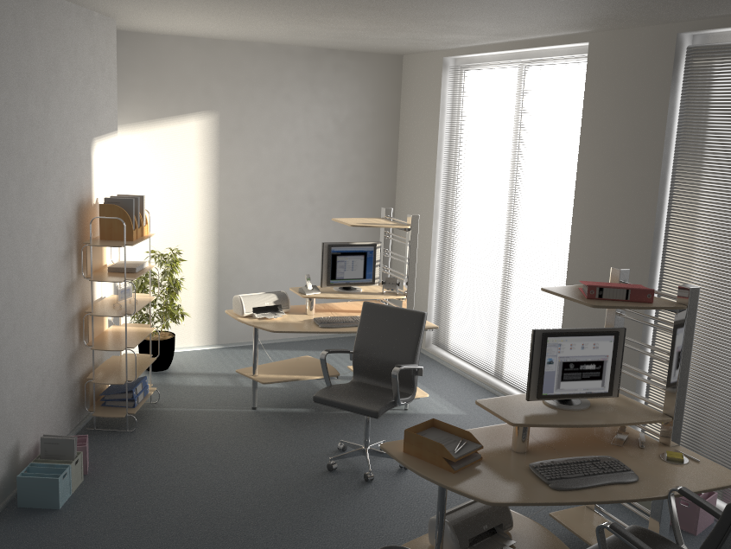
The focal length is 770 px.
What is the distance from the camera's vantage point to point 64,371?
17.4ft

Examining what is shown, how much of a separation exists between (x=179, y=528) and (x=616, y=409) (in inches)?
97.8

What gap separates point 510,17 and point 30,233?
3298mm

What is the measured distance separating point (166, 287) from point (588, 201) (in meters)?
3.73

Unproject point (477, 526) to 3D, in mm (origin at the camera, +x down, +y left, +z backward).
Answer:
(1223, -542, -3735)

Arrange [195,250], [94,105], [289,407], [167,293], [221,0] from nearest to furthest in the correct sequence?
[221,0]
[94,105]
[289,407]
[167,293]
[195,250]

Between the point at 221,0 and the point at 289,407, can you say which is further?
the point at 289,407

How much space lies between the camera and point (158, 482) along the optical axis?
4841 mm

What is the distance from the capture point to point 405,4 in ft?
15.0

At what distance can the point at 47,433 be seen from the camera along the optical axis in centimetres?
506

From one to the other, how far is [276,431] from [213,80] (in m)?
3.42

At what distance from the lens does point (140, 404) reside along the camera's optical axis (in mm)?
5759

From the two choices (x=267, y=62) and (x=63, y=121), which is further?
(x=267, y=62)

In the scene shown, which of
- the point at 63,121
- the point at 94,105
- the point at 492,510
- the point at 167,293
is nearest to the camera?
the point at 492,510

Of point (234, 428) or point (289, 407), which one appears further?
point (289, 407)

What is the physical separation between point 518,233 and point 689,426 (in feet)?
7.07

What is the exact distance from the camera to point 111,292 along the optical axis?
619cm

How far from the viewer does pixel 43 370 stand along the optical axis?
16.3 feet

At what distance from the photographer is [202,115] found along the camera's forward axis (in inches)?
283

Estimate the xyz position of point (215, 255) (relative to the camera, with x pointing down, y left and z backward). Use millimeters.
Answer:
(-187, 1474, -7515)

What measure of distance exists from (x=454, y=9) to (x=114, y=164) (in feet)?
9.92

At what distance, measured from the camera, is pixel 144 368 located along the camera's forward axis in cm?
580

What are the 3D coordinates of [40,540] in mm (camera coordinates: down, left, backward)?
(1436, 1756, -4133)
